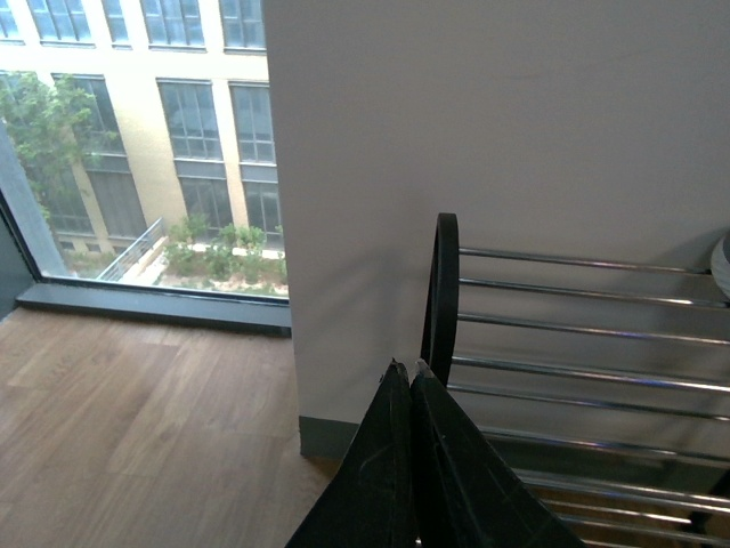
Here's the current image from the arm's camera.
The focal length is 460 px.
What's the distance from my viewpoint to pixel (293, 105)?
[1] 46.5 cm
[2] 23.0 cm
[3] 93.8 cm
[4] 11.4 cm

[1]

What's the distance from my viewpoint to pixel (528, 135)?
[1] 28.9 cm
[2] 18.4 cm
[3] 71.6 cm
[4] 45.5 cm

[4]

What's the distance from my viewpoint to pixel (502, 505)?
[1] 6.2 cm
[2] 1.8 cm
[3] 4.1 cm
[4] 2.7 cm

[1]

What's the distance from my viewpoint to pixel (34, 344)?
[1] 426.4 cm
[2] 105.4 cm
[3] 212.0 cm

[2]

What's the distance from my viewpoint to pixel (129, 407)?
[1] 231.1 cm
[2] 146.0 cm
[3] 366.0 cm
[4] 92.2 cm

[4]

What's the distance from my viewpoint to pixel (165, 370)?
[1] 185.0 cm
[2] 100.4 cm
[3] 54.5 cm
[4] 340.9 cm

[2]

